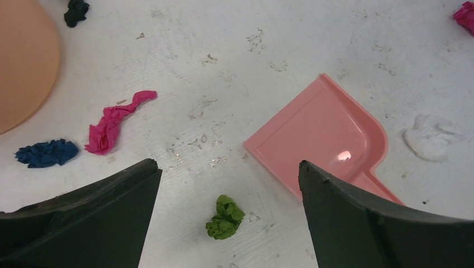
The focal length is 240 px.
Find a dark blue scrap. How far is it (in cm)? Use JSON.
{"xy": [47, 153], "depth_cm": 27.1}
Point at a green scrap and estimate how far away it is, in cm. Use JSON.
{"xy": [225, 218], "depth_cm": 27.4}
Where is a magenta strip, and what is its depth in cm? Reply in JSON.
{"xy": [114, 123], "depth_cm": 27.9}
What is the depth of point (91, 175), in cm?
28.1
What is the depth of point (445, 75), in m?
0.344
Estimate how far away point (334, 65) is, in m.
0.333
